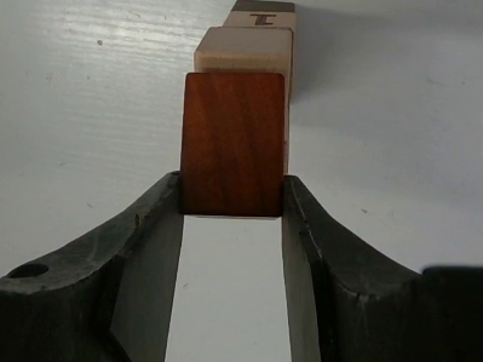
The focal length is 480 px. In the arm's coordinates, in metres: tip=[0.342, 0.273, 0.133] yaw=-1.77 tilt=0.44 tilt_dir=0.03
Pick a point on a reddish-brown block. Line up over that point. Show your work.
Reddish-brown block: at (231, 143)
Where the gripper would land: (232, 185)
Error right in the image ≈ 0.001 m
Error up in the image ≈ 0.016 m
Image right, in the arm's axes = (cos(yaw), sin(yaw)) = (cos(-1.77), sin(-1.77)) = (-0.198, -0.980)
Image up, in the arm's axes = (-sin(yaw), cos(yaw)) = (0.980, -0.198)
Move = error right · image right + error up · image up = 0.001 · (-0.198, -0.980) + 0.016 · (0.980, -0.198) = (0.015, -0.004) m
Goal = tip + move = (0.342, 0.273) + (0.015, -0.004) = (0.357, 0.269) m
Length of the move = √(0.015² + (-0.004)²) = 0.016 m
Lined up before the move (within 0.02 m)? 0.016 < 0.02, so yes
